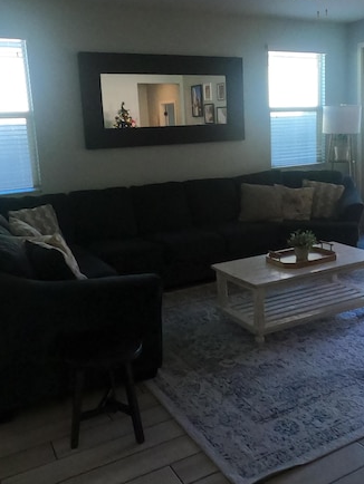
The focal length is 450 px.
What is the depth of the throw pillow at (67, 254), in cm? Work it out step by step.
Endpoints: (28, 236), (85, 278)
Physical size ≈ 37.3 cm
Size in the image = √((85 - 28)² + (278 - 236)²) = 71 px
Distance from the camera = focal length × physical size / size in the image = 450 × 37.3 / 71 = 236.4 cm
